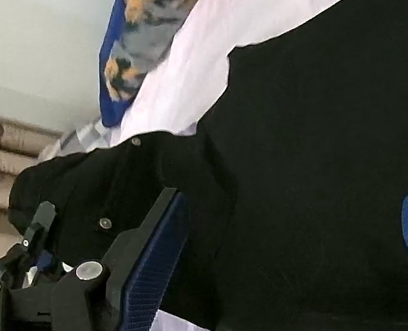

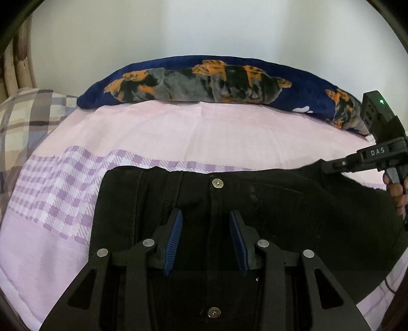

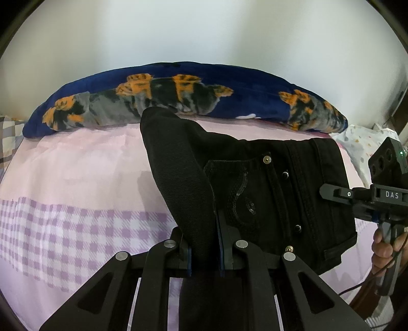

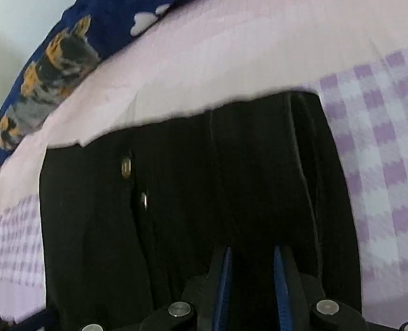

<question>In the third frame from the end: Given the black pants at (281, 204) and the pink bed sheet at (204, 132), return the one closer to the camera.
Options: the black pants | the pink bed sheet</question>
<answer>the black pants</answer>
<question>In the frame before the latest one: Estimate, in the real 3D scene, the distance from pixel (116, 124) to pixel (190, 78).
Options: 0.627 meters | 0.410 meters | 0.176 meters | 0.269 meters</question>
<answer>0.176 meters</answer>
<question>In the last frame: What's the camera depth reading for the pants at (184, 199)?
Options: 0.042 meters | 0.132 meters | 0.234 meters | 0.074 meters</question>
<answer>0.132 meters</answer>
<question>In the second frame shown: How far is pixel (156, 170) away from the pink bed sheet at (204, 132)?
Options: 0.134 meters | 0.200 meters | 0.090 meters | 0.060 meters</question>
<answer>0.134 meters</answer>
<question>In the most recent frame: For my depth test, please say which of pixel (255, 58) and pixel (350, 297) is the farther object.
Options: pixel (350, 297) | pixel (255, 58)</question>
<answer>pixel (255, 58)</answer>
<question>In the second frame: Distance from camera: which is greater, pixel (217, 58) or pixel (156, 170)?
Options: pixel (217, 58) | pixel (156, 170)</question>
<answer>pixel (217, 58)</answer>
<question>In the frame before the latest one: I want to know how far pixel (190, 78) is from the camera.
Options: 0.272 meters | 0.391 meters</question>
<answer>0.272 meters</answer>
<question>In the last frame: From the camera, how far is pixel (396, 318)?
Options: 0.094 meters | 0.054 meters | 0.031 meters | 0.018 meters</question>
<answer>0.094 meters</answer>
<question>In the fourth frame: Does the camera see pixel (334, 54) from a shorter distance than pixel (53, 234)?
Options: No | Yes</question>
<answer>Yes</answer>
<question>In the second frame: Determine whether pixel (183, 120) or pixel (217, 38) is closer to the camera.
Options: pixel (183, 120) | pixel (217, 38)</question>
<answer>pixel (183, 120)</answer>
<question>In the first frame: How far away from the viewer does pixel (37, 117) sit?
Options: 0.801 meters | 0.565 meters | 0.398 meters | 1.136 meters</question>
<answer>1.136 meters</answer>
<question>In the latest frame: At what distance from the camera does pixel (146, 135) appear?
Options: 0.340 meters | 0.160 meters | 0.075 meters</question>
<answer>0.160 meters</answer>
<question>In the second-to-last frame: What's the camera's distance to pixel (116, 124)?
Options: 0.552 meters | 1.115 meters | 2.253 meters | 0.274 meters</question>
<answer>0.274 meters</answer>
